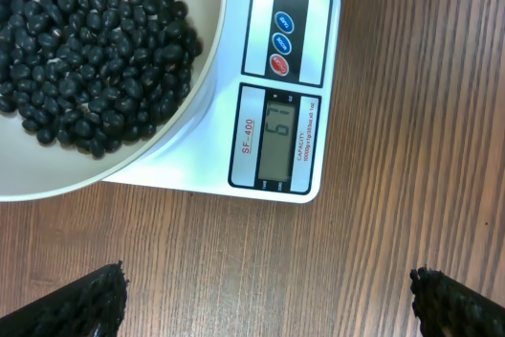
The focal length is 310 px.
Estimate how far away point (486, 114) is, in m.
0.230
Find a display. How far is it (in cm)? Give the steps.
Position in the image: (277, 142)
Edges: (274, 180), (282, 102)
Apparent size = √((282 - 274)² + (180 - 102)²) = 78 px
Actual size ≈ 5.2 cm
Depth = focal length · actual size / apparent size = 310 · 5.2 / 78 = 20.7 cm
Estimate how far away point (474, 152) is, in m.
0.229
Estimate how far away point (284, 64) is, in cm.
20.5
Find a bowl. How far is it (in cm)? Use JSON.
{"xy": [22, 170], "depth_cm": 14.9}
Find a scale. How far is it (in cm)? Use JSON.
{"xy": [243, 151], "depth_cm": 20.1}
